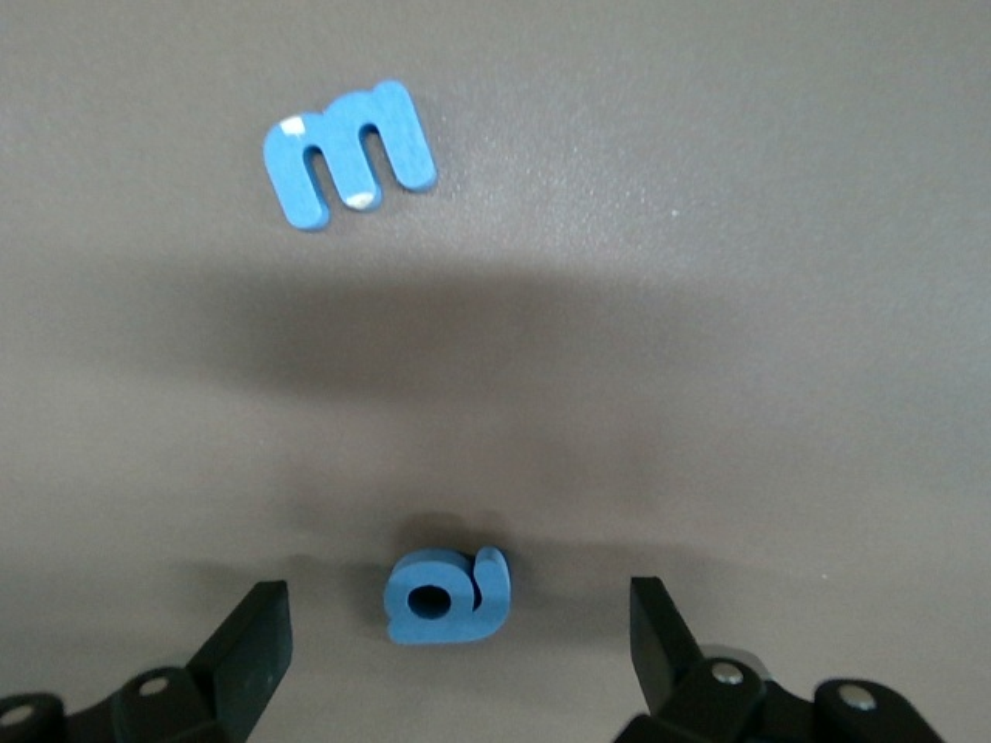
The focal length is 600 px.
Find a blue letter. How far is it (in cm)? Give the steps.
Location: (335, 132)
Opposite edges: (329, 107), (366, 209)
Apparent size = √((366 - 329)² + (209 - 107)²) = 109 px
True size ≈ 2.3 cm
Distance = focal length · true size / apparent size = 600 · 2.3 / 109 = 12.7 cm
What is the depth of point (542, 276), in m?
0.147
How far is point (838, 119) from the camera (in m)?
0.141
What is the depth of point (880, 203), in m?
0.144
